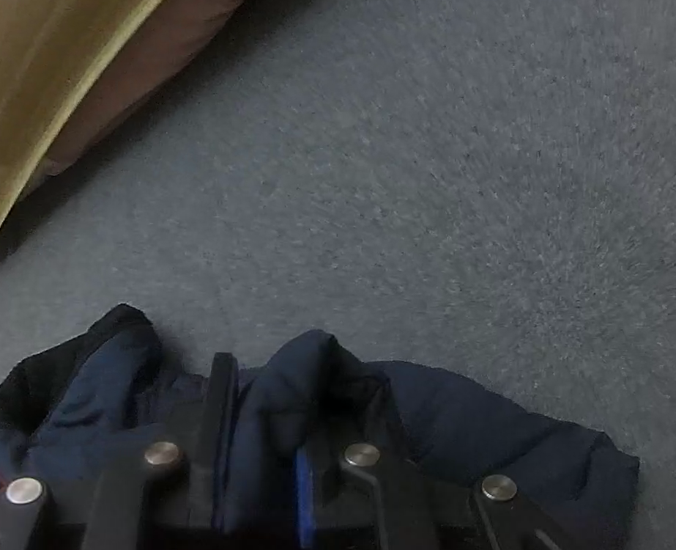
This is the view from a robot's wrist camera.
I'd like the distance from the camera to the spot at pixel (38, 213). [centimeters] 48.3
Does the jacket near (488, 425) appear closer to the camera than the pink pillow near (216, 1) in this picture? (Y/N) Y
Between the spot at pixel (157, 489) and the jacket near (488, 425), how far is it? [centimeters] 12.1
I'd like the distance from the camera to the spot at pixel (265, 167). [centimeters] 29.0
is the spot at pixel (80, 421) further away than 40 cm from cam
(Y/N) N
